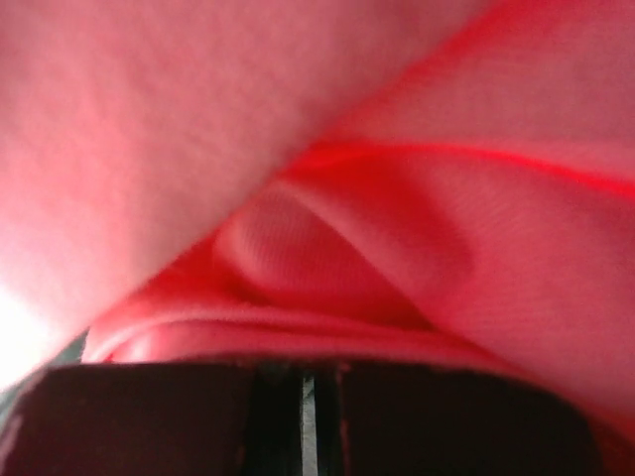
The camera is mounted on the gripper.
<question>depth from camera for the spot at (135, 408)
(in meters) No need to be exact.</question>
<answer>0.03 m</answer>
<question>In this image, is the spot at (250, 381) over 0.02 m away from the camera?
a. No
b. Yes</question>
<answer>b.</answer>
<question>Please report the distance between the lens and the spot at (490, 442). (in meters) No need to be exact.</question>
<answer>0.03 m</answer>
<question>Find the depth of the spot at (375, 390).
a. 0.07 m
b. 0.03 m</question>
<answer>b.</answer>
